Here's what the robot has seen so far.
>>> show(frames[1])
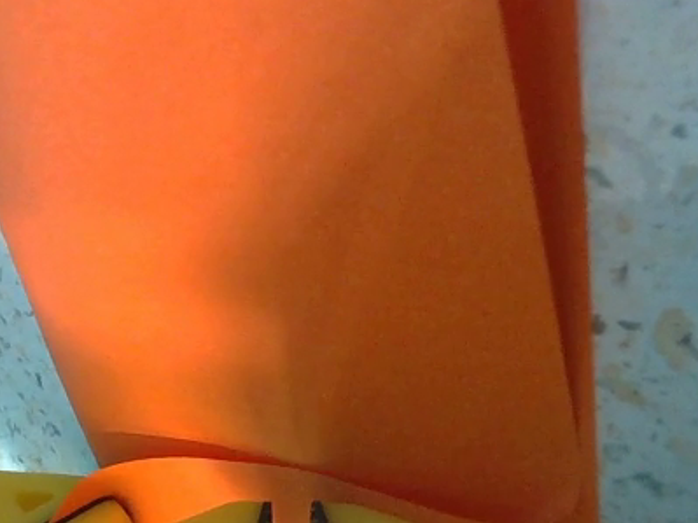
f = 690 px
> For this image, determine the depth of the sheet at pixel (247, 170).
8.4 cm.
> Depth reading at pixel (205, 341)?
9.9 cm.
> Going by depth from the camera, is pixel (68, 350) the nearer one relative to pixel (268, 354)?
No.
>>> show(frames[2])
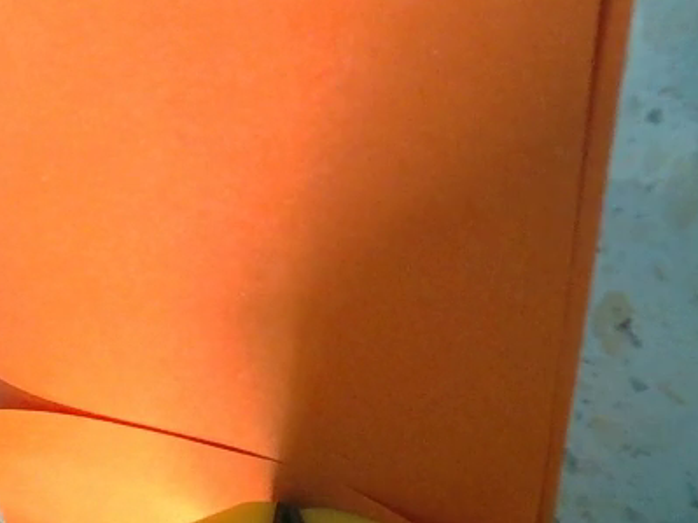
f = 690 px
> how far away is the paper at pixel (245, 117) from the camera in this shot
7.3 cm.
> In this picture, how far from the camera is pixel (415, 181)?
6.7 cm.
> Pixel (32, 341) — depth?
10.6 cm.
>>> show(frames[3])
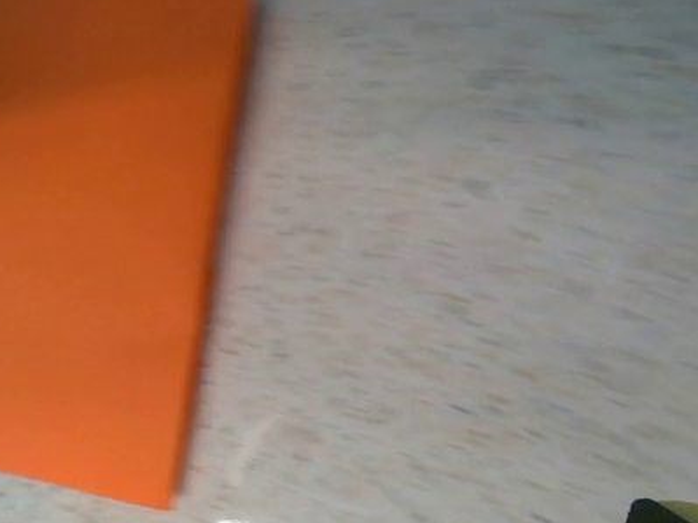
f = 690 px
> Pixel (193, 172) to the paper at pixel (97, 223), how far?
4.0 cm.
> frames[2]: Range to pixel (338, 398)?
8.0 cm.
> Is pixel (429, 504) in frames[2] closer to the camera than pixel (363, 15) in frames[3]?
Yes.
